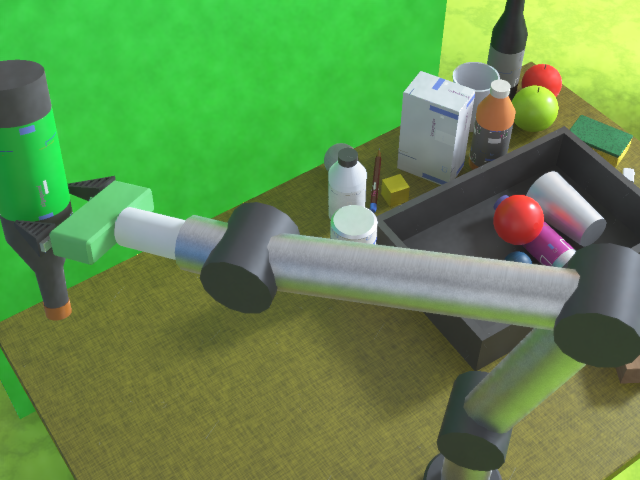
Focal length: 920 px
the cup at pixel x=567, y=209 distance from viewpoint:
1.4 m
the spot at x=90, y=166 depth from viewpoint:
1.6 m
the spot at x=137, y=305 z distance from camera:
1.4 m
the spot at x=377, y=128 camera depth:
2.0 m
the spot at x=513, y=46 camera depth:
1.5 m
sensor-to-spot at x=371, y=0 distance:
1.8 m
